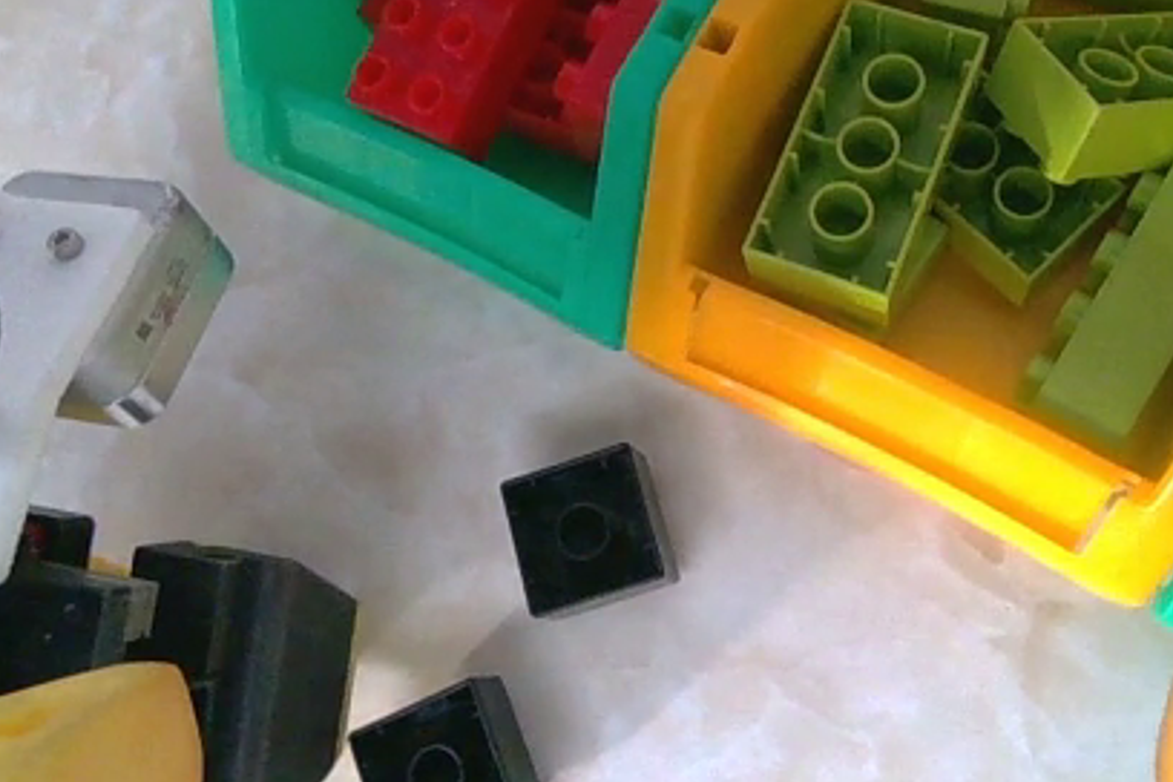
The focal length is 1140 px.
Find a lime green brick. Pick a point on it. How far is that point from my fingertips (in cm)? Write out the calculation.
Where the fingertips would meet: pixel (681, 721), depth ≈ 9.3 cm
Lime green brick: pixel (849, 237), depth ≈ 22.8 cm
Forward = object depth − fingertip depth = 22.8 − 9.3 = 13.5 cm
Right of the fingertips ≈ 3.5 cm
Down from the fingertips ≈ -4.7 cm
Straight-line distance = √(forward² + right² + down²) = √(13.5² + 3.5² + (-4.7)²) = 14.7 cm
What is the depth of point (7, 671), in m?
0.180
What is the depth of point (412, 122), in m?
0.264
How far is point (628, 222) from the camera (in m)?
0.233
